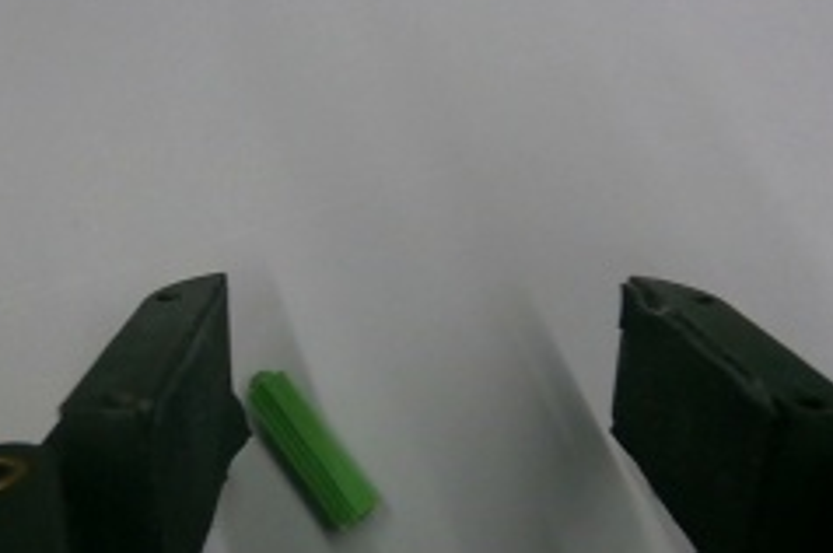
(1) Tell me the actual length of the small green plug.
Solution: I'd say 2.6 centimeters.
